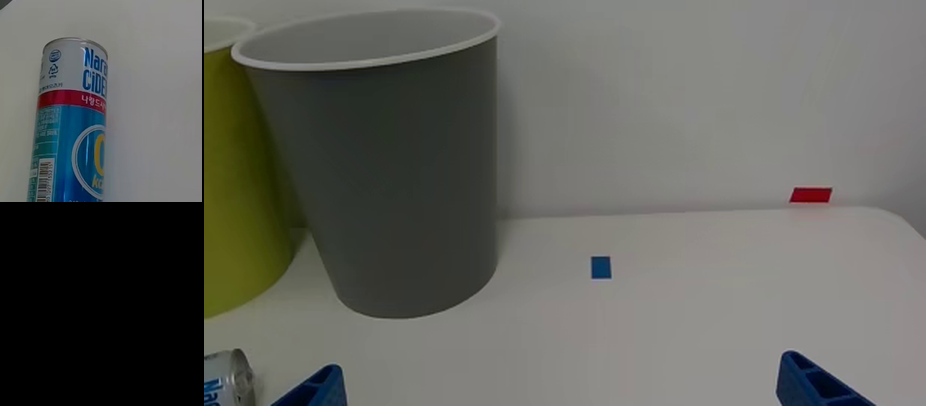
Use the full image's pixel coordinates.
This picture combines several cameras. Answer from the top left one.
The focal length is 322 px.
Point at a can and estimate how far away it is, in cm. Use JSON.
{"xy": [70, 131], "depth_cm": 21.4}
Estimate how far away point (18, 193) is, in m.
0.262
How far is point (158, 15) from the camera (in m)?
0.281
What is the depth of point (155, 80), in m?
0.263
